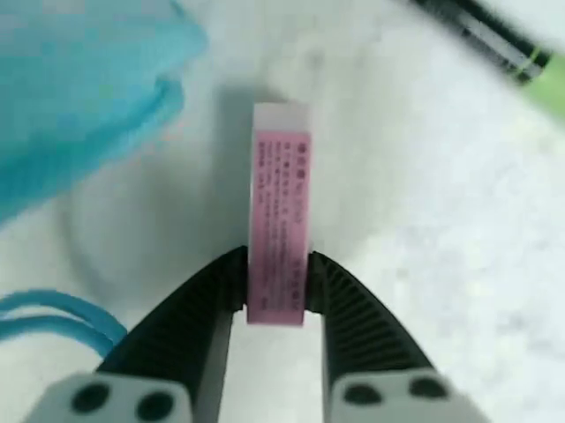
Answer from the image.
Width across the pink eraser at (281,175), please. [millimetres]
17 mm
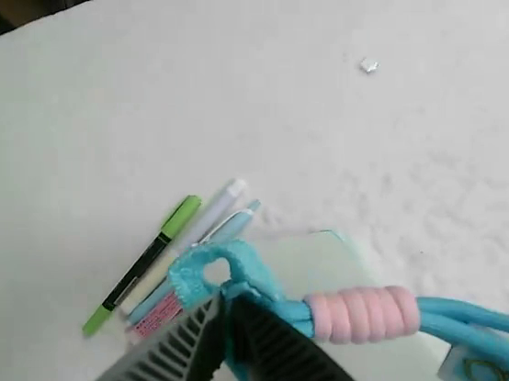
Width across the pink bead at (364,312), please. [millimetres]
16 mm
